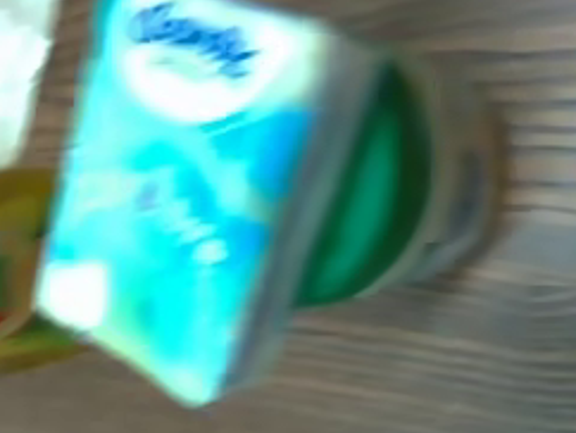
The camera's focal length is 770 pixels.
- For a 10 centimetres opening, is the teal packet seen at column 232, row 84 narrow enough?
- Yes
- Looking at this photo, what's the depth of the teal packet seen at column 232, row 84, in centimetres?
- ~13.5 centimetres
